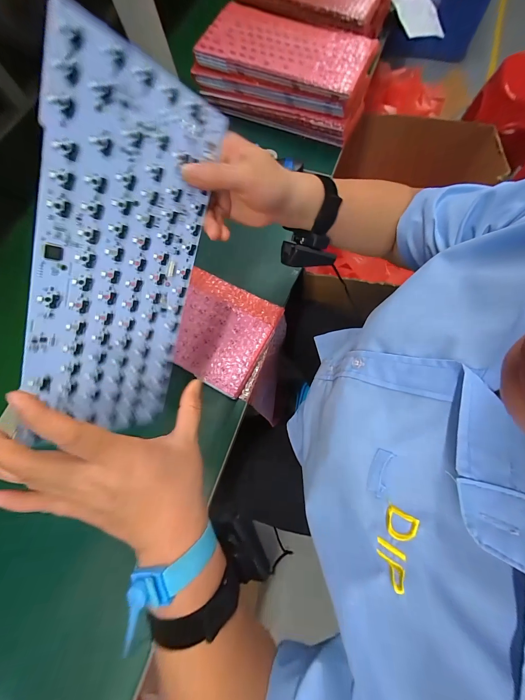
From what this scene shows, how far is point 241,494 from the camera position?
555 mm

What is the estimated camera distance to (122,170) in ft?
0.674

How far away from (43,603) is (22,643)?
35 millimetres

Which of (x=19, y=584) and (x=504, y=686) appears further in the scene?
(x=19, y=584)

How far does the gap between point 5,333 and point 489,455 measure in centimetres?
71.4

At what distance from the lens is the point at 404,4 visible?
57.3 centimetres

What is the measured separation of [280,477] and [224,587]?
1.158 feet

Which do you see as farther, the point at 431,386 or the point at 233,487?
the point at 233,487

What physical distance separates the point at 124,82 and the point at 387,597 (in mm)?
383

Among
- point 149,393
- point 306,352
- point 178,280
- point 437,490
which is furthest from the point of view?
point 306,352

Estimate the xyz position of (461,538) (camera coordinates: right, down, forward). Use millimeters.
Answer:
(119, 111, 166)

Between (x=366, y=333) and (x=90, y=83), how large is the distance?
0.964 feet

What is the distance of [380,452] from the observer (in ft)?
0.735

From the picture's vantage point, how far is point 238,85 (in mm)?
503

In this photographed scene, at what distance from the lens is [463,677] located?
14.2 cm

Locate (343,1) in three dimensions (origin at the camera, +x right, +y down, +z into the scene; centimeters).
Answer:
(16.4, -70.2, 49.3)

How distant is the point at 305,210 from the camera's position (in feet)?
0.962

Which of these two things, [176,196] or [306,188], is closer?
[176,196]

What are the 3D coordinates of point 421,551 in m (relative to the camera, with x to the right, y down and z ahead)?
(0.100, 0.124, 0.177)

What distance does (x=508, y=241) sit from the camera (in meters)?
0.202

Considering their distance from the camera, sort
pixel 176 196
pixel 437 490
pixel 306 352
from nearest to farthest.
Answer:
1. pixel 437 490
2. pixel 176 196
3. pixel 306 352

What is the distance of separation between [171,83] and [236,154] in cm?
6.6

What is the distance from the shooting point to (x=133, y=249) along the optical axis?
9.26 inches
